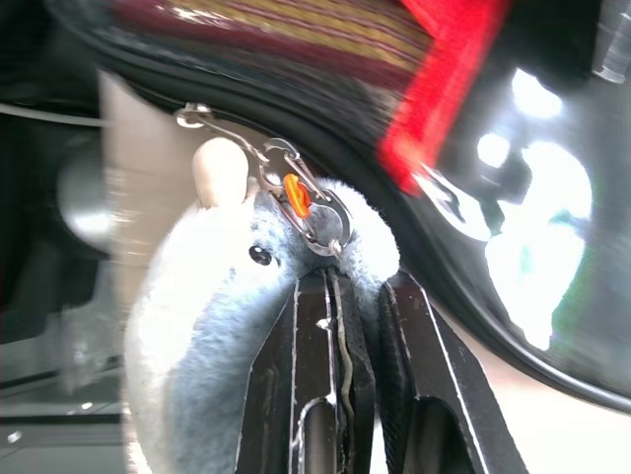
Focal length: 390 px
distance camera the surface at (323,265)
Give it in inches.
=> 3.6 in.
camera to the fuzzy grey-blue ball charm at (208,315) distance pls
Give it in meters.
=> 0.084 m.
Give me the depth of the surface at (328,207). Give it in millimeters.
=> 94 mm.
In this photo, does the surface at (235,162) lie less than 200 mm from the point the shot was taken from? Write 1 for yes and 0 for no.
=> 1
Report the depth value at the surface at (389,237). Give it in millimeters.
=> 91 mm.
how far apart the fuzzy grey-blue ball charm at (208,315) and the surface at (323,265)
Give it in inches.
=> 1.1 in.
